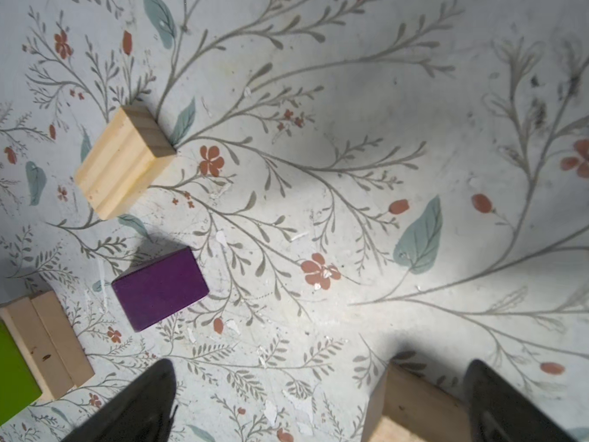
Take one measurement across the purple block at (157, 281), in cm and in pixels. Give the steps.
Actual size ≈ 3.0 cm
Edges: (148, 262), (173, 313)
Size in pixels = sqrt((173 - 148)^2 + (313 - 262)^2) = 57 px
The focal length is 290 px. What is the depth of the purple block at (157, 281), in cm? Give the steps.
Depth = focal length * actual size / size in pixels = 290 * 3.0 / 57 = 15.3 cm
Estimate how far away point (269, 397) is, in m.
0.18
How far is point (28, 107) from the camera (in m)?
0.18
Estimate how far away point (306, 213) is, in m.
0.14
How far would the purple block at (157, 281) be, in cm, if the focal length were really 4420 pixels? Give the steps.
Depth = focal length * actual size / size in pixels = 4420 * 3.0 / 57 = 232.6 cm
